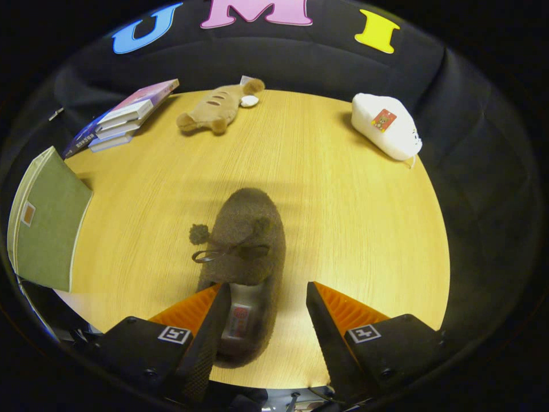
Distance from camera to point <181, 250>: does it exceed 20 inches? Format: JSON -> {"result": false}
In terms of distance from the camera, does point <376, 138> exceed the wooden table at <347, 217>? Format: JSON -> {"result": true}
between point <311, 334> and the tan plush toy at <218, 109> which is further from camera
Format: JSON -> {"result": "tan plush toy at <218, 109>"}
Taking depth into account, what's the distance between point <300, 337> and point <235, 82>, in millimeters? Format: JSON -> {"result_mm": 775}
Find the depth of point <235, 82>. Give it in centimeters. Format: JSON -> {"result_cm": 51.0}
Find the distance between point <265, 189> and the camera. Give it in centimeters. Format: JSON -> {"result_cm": 28.1}
